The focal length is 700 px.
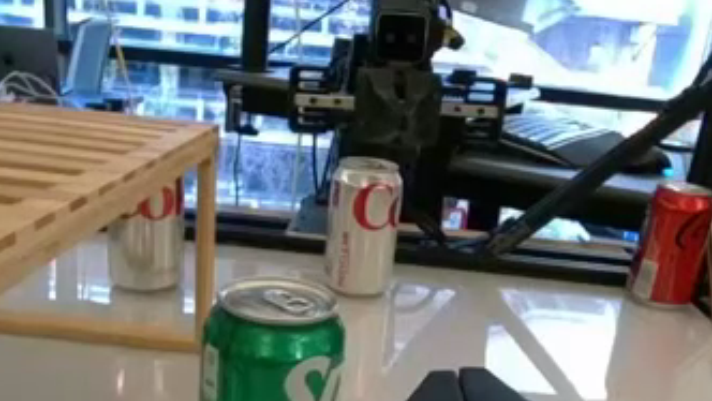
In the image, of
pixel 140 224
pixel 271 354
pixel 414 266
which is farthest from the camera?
pixel 414 266

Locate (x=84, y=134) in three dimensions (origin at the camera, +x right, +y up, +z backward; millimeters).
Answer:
(-157, 38, -412)

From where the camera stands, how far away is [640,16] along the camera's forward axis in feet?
9.60

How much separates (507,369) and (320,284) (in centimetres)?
21.4

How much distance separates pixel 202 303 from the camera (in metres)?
0.51

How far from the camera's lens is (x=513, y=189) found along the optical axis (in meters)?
0.81

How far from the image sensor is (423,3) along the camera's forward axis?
0.59 meters

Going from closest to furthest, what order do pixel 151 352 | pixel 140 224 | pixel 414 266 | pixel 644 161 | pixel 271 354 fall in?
1. pixel 271 354
2. pixel 151 352
3. pixel 140 224
4. pixel 414 266
5. pixel 644 161

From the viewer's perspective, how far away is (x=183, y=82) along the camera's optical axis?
9.839 feet

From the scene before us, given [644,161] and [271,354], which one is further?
[644,161]

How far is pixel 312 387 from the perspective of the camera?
0.29 meters

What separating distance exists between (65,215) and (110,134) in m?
0.16

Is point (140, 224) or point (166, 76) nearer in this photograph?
point (140, 224)

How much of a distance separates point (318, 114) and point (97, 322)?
0.820ft

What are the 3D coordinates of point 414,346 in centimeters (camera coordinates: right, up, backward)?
(4.8, -11.9, -55.8)

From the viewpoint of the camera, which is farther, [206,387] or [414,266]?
[414,266]

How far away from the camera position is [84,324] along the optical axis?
521 mm

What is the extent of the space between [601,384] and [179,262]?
0.38 m

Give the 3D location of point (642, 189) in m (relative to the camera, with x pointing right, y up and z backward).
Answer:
(0.324, 0.011, -0.784)

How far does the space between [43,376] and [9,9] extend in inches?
117.97

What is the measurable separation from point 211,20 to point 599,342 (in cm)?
265.6

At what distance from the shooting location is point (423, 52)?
59.7cm

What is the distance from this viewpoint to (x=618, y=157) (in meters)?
0.72
